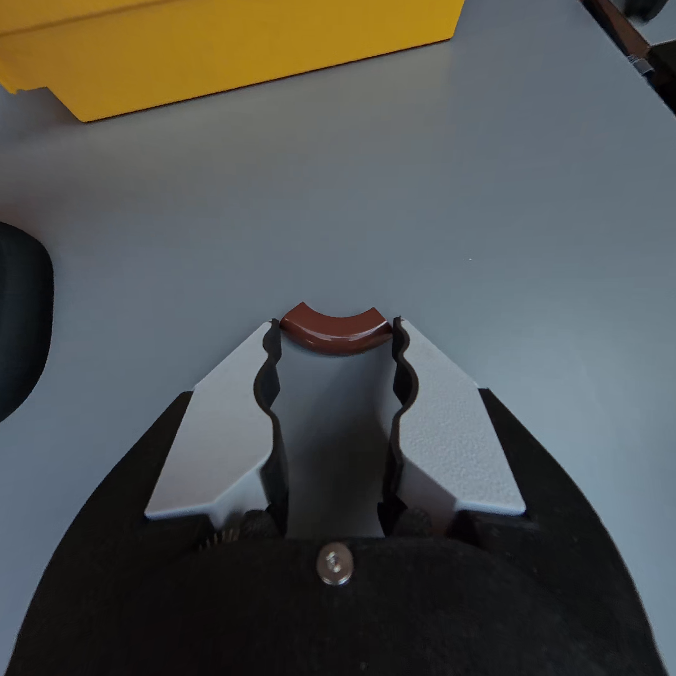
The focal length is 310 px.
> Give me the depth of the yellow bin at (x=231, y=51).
20.0 cm.
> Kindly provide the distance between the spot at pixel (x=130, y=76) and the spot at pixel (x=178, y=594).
27.0 cm.
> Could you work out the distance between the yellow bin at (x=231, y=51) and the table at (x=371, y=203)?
13.1 cm.
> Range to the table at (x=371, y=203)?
18.6 cm.
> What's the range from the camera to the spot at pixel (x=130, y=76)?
19.7 cm.
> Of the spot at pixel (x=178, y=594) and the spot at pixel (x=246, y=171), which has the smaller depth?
The spot at pixel (x=178, y=594).
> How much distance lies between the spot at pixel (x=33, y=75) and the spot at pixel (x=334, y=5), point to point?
17.8 cm.
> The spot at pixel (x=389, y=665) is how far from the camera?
3.9 cm.
